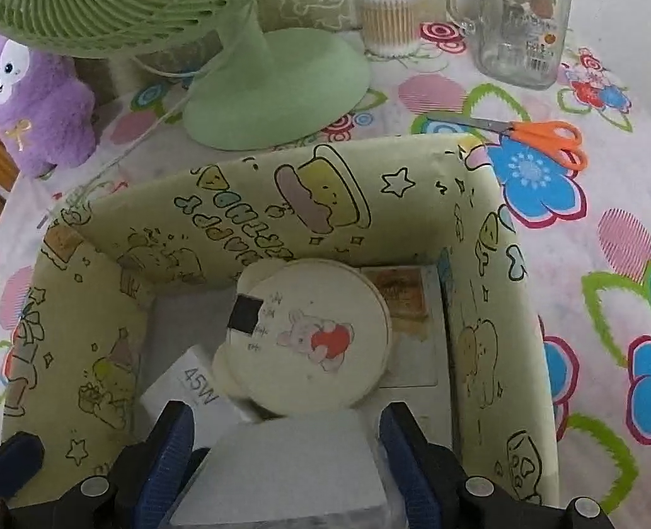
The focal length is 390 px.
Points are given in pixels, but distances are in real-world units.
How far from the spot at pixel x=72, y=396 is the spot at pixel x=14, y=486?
Going straight from the spot at pixel x=14, y=486 to the spot at pixel x=72, y=396 covers 5.7cm.

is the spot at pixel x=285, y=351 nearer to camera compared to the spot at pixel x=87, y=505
No

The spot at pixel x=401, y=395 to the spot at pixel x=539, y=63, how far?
Going straight from the spot at pixel x=401, y=395 to the spot at pixel x=539, y=63 covers 28.6cm.

